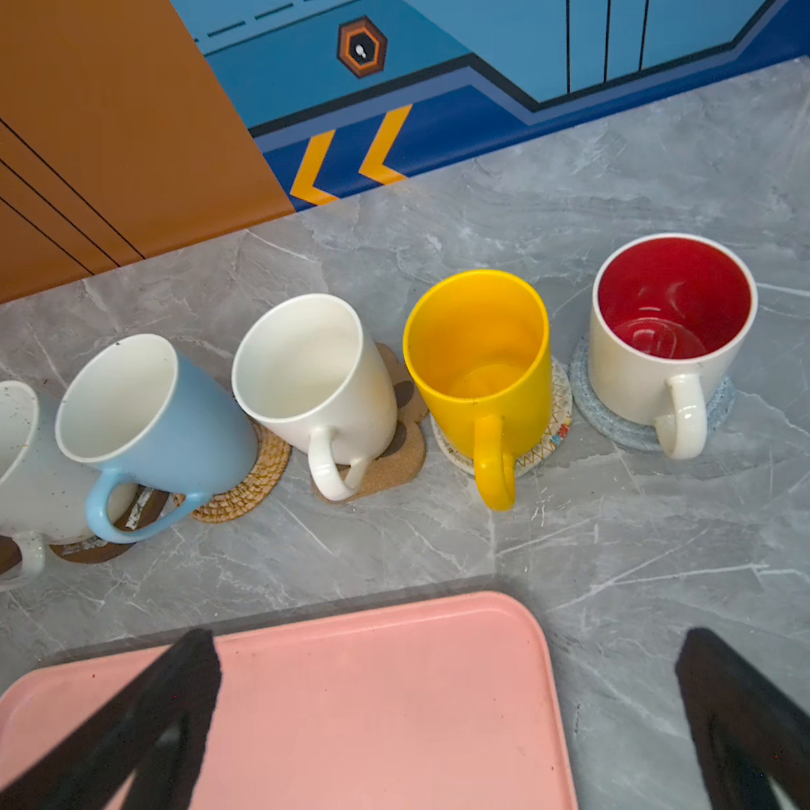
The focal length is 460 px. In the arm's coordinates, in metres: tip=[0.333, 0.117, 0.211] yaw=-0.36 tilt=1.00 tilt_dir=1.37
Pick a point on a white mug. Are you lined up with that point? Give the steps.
White mug: at (674, 293)
Going straight down, the gripper lands at: (531, 661)
Offset right in the picture ≈ 0.114 m
Offset up in the picture ≈ 0.192 m
Picture right, in the arm's axes = (cos(yaw), sin(yaw)) = (cos(-0.36), sin(-0.36)) = (0.936, -0.352)
Picture up, in the arm's axes = (-sin(yaw), cos(yaw)) = (0.352, 0.936)
Move = offset right × picture right + offset up × picture up = 0.114 × (0.936, -0.352) + 0.192 × (0.352, 0.936) = (0.174, 0.140) m
Goal = tip + move = (0.333, 0.117) + (0.174, 0.140) = (0.507, 0.257) m
Length of the move = √(0.174² + 0.140²) = 0.223 m
Lined up (within 0.02 m)? 0.223 ≥ 0.02, so no
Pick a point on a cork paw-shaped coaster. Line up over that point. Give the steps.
Cork paw-shaped coaster: at (399, 462)
Going straight down, the gripper lands at: (531, 661)
Offset right in the picture ≈ -0.085 m
Offset up in the picture ≈ 0.120 m
Picture right, in the arm's axes = (cos(yaw), sin(yaw)) = (cos(-0.36), sin(-0.36)) = (0.936, -0.352)
Picture up, in the arm's axes = (-sin(yaw), cos(yaw)) = (0.352, 0.936)
Move = offset right × picture right + offset up × picture up = -0.085 × (0.936, -0.352) + 0.120 × (0.352, 0.936) = (-0.037, 0.142) m
Goal = tip + move = (0.333, 0.117) + (-0.037, 0.142) = (0.296, 0.259) m
Length of the move = √((-0.037)² + 0.142²) = 0.147 m
Already lined up (within 0.02 m)? 0.147 ≥ 0.02, so no
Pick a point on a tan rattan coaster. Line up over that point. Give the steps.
Tan rattan coaster: at (229, 504)
Going straight down, the gripper lands at: (531, 661)
Offset right in the picture ≈ -0.222 m
Offset up in the picture ≈ 0.101 m
Picture right, in the arm's axes = (cos(yaw), sin(yaw)) = (cos(-0.36), sin(-0.36)) = (0.936, -0.352)
Picture up, in the arm's axes = (-sin(yaw), cos(yaw)) = (0.352, 0.936)
Move = offset right × picture right + offset up × picture up = -0.222 × (0.936, -0.352) + 0.101 × (0.352, 0.936) = (-0.172, 0.173) m
Goal = tip + move = (0.333, 0.117) + (-0.172, 0.173) = (0.161, 0.290) m
Length of the move = √((-0.172)² + 0.173²) = 0.244 m
Already lined up (within 0.02 m)? 0.244 ≥ 0.02, so no
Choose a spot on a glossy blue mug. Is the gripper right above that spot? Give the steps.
Glossy blue mug: at (152, 423)
Going straight down, the gripper lands at: (531, 661)
Offset right in the picture ≈ -0.199 m
Offset up in the picture ≈ 0.114 m
Picture right, in the arm's axes = (cos(yaw), sin(yaw)) = (cos(-0.36), sin(-0.36)) = (0.936, -0.352)
Picture up, in the arm's axes = (-sin(yaw), cos(yaw)) = (0.352, 0.936)
Move = offset right × picture right + offset up × picture up = -0.199 × (0.936, -0.352) + 0.114 × (0.352, 0.936) = (-0.146, 0.177) m
Goal = tip + move = (0.333, 0.117) + (-0.146, 0.177) = (0.187, 0.294) m
Length of the move = √((-0.146)² + 0.177²) = 0.229 m
Lined up (within 0.02 m)? 0.229 ≥ 0.02, so no
